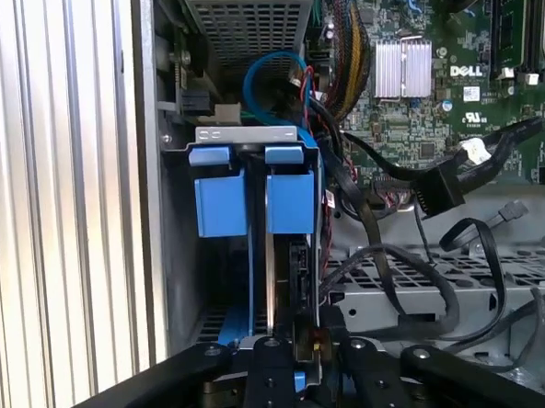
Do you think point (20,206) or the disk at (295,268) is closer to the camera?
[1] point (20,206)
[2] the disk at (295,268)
2
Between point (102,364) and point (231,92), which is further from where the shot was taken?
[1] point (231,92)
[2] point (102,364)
2
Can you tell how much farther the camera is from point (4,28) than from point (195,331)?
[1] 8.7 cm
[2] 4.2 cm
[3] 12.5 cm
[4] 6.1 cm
1
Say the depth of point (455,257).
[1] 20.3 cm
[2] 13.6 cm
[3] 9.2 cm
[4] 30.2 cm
4
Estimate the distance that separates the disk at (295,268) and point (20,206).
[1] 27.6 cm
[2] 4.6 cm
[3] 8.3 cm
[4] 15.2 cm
1
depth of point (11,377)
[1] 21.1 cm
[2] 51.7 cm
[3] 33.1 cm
3
